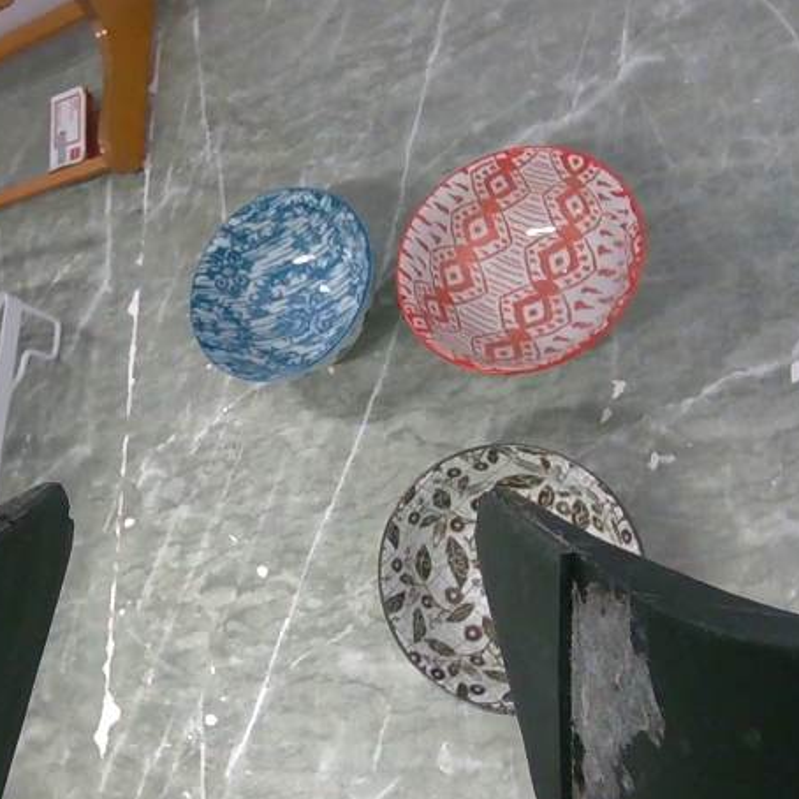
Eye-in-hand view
The estimated depth of the red-lattice bowl @ x=521, y=254 from the camera is 38.1 centimetres.
Projected onto the approach axis, the distance from the fingertips to the blue-patterned bowl @ x=282, y=289 comes to 26.6 centimetres.
To line the gripper up with the blue-patterned bowl @ x=282, y=289, it needs to move 0.8 centimetres left.
Compared with the fingertips, the red-lattice bowl @ x=521, y=254 sits off to the side by 12.6 centimetres right.
